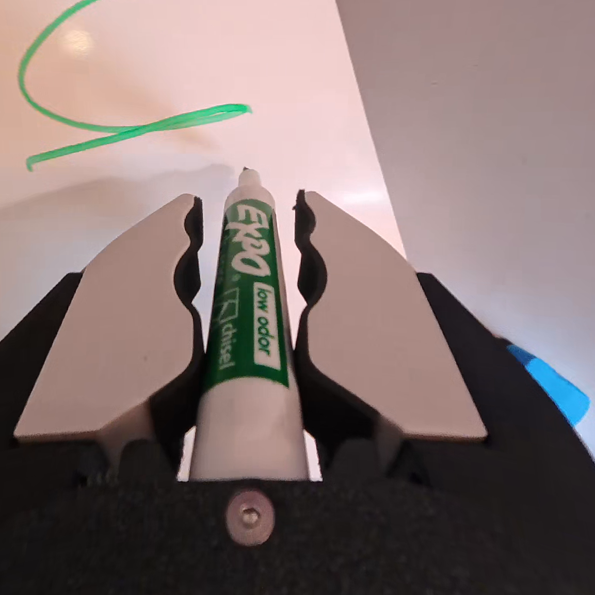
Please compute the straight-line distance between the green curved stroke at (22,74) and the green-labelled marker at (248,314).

12.8 cm

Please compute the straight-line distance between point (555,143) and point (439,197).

6.8 cm

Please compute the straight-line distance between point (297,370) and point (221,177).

10.7 cm

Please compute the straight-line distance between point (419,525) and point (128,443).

3.9 cm

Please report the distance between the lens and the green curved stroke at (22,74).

12.6 cm

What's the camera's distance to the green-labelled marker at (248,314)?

8.1 cm

